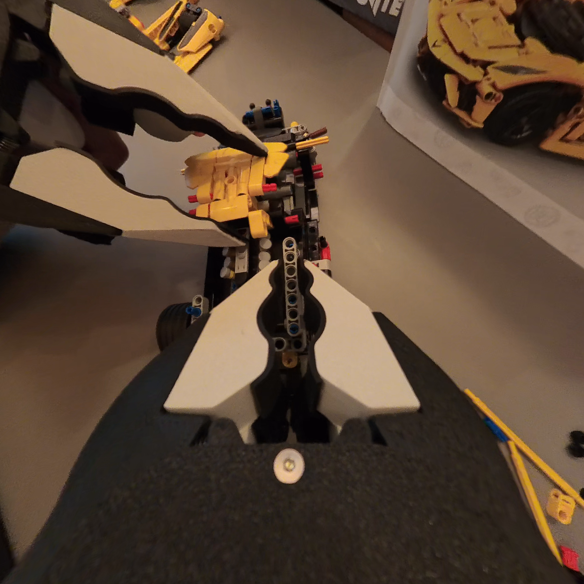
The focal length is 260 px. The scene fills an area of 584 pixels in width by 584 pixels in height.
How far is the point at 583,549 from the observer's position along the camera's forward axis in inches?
5.93

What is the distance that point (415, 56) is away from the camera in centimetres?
19.0

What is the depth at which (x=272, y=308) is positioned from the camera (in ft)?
0.336

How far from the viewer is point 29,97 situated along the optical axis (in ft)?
0.373

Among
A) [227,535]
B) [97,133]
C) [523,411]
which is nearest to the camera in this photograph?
[227,535]

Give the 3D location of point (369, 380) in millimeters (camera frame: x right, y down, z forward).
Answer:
(21, 24, 71)

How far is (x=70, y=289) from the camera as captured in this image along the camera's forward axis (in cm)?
23.1

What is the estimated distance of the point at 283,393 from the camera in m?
0.156

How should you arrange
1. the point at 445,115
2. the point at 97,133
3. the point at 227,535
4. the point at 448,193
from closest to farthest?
the point at 227,535
the point at 97,133
the point at 445,115
the point at 448,193

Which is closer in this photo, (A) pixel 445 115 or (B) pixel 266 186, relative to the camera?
(B) pixel 266 186

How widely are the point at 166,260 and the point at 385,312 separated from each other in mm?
191

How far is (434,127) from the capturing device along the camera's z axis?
0.691ft

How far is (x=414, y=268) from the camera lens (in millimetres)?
205

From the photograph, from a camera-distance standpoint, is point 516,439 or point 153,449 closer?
point 153,449

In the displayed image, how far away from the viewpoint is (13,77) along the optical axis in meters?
0.103

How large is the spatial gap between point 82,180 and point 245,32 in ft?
1.031

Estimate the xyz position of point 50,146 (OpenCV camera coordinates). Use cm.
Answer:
(-11.6, -7.0, 12.4)

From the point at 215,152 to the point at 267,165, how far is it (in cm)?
3.7

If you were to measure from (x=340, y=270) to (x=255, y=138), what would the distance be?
0.372 ft

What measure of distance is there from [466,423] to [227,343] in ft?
0.219

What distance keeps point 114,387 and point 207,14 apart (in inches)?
15.35

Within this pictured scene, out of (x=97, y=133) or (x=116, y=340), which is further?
(x=116, y=340)

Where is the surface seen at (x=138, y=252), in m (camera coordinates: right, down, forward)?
(-0.139, -0.037, 0.234)
